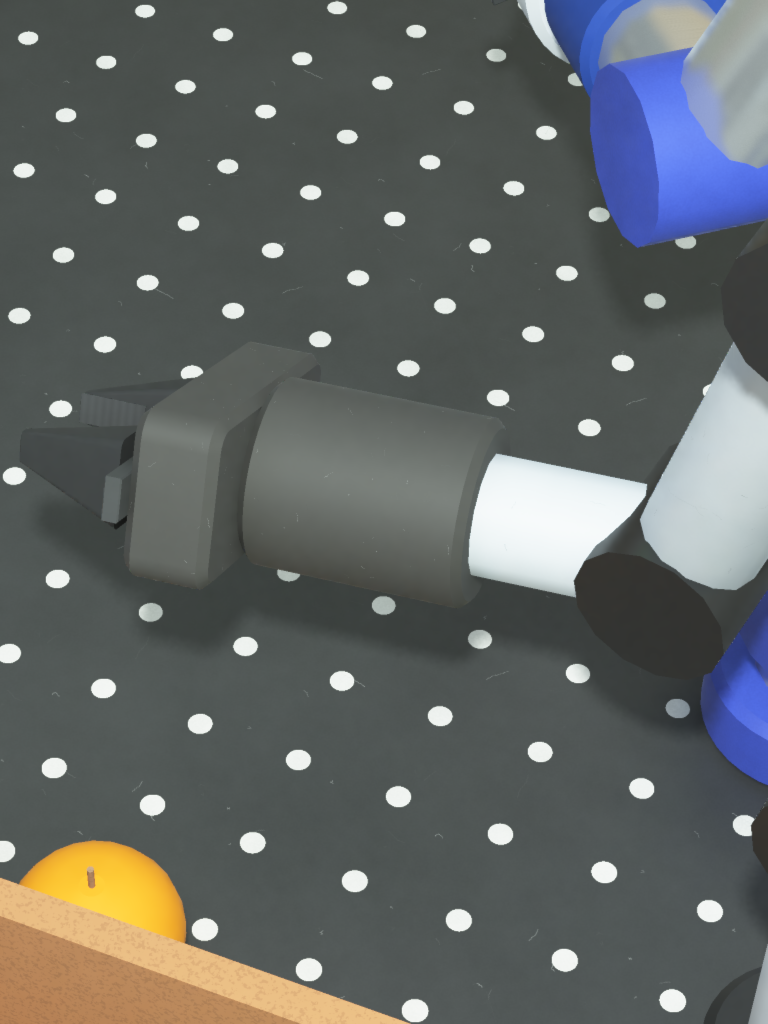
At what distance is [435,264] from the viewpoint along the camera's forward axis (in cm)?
128.9

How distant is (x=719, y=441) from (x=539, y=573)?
132 mm

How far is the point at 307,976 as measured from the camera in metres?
1.04

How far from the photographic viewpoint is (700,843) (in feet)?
3.57

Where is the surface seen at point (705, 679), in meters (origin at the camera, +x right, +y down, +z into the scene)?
(0.126, 0.066, 1.112)

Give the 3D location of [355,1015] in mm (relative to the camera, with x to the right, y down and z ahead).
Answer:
(-9, 159, 896)

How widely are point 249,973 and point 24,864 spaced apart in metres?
0.19

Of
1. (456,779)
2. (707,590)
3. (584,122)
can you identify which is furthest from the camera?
(584,122)

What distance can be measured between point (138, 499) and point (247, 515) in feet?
0.13

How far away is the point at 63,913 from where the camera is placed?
91.8cm

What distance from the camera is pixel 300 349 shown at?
4.106 feet

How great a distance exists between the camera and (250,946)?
1051 millimetres

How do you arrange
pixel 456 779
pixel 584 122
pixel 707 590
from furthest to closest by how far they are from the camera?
1. pixel 584 122
2. pixel 456 779
3. pixel 707 590

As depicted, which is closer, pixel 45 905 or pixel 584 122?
pixel 45 905

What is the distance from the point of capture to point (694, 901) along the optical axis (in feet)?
3.51

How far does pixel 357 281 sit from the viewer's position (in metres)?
1.28

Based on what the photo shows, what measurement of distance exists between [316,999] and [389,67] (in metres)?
0.60

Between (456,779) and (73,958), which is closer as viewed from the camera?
(73,958)

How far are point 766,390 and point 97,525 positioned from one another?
1.539 feet

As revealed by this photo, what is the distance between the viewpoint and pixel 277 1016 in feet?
2.94

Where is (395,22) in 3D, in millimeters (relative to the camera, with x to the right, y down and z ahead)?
(6, -241, 1399)

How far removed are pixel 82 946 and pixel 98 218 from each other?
1.572ft
